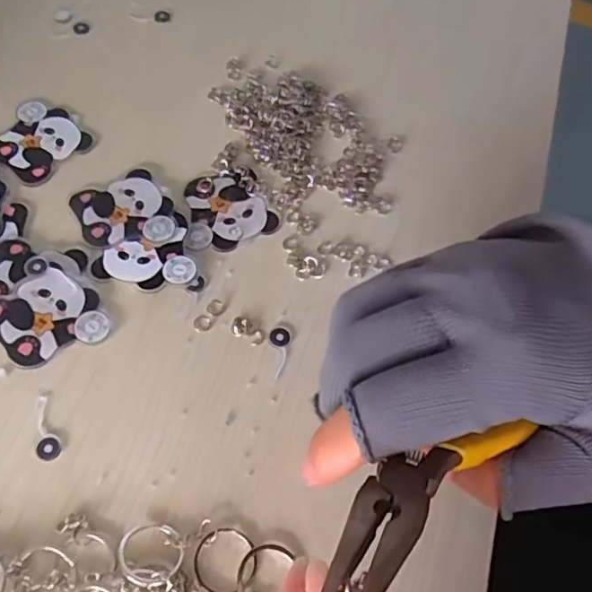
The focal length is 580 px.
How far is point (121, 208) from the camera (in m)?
0.292
